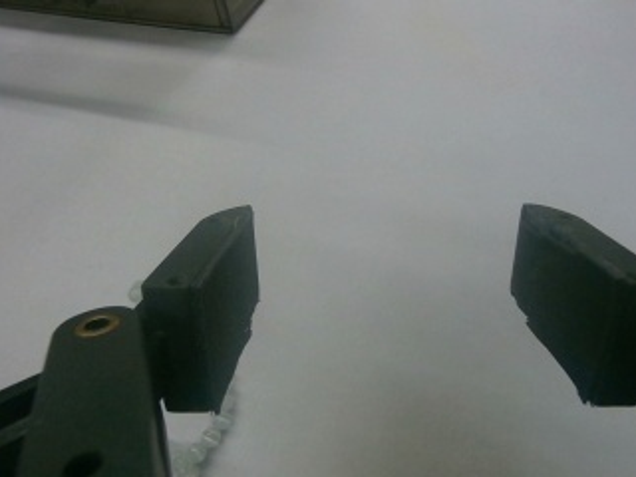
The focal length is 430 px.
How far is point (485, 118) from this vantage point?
0.22 meters

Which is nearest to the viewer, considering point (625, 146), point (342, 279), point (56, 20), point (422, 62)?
point (342, 279)

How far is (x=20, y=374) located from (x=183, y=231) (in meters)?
0.08

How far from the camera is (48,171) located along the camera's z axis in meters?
0.23

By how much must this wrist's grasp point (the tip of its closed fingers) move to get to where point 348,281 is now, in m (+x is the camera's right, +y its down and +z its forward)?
(-0.006, 0.010, 0.059)

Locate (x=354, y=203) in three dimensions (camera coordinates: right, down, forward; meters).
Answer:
(0.017, -0.016, 0.193)

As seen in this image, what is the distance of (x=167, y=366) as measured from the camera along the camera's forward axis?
7.5cm

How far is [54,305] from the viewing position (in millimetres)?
180

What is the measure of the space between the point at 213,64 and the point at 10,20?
0.578 ft

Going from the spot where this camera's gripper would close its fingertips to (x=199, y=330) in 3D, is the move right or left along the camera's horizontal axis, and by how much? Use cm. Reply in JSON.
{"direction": "left", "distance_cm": 3.8}

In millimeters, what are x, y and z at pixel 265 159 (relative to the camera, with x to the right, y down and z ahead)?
(-25, -39, 215)

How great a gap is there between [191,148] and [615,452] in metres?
0.22

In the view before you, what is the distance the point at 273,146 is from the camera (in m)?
0.22

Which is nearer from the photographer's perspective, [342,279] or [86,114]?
[342,279]

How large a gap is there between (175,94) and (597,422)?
0.26 metres

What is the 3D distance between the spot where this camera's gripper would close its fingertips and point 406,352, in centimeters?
5.4

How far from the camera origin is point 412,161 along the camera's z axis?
204 mm

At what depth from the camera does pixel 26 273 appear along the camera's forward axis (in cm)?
19.1

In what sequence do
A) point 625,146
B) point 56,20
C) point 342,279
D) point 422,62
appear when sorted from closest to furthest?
point 342,279
point 625,146
point 422,62
point 56,20

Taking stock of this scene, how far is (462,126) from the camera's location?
215mm

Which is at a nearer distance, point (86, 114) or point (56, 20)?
point (86, 114)

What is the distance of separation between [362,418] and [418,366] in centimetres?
2.6

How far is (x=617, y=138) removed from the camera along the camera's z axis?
0.20 metres

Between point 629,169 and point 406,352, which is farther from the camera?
point 629,169

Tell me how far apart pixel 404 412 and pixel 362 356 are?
0.02 meters

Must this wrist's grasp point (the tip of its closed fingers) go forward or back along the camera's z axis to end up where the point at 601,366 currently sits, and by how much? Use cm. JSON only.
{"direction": "back", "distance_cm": 4.0}

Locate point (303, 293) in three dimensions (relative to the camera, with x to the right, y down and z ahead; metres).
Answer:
(-0.005, 0.021, 0.170)
